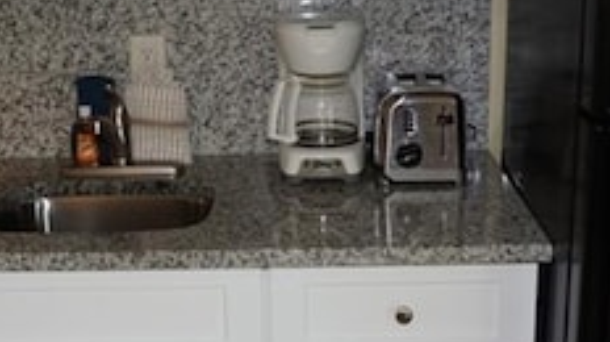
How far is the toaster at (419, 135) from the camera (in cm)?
206.8
